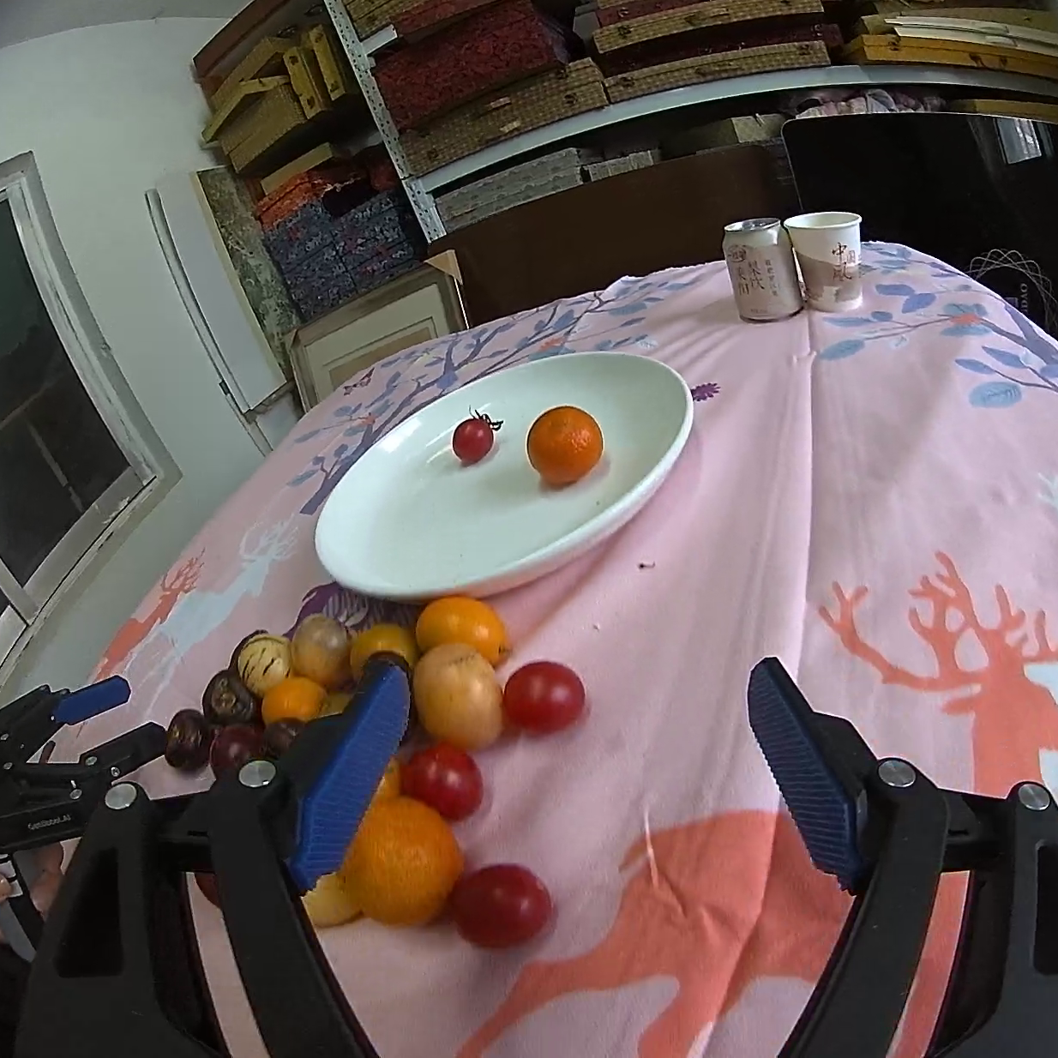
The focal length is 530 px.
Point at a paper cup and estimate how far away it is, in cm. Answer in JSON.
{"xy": [826, 235], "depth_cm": 36.0}
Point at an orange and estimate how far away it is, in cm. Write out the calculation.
Position in the image: (565, 444)
Endpoints: (532, 466), (596, 422)
Size in the image = sqrt((596 - 532)**2 + (466 - 422)**2) = 78 px
True size ~ 4.4 cm
Distance from the camera = focal length * true size / size in the image = 530 * 4.4 / 78 = 29.9 cm
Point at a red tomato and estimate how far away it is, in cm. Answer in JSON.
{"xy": [502, 904], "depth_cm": 12.4}
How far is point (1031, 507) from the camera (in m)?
0.178
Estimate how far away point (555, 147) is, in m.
1.090
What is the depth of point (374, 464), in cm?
39.1
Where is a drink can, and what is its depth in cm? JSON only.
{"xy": [760, 258], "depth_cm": 40.1}
